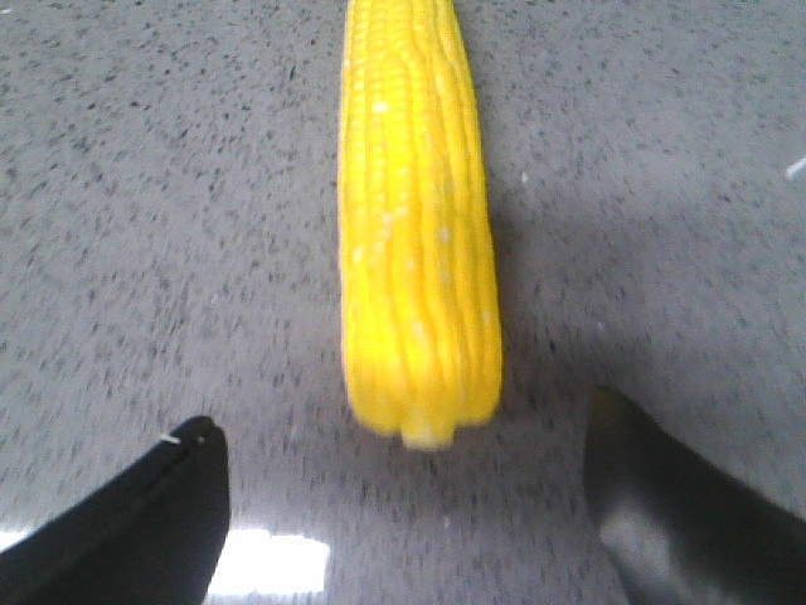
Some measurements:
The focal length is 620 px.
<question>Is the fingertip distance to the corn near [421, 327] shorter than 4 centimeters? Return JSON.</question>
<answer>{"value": false}</answer>
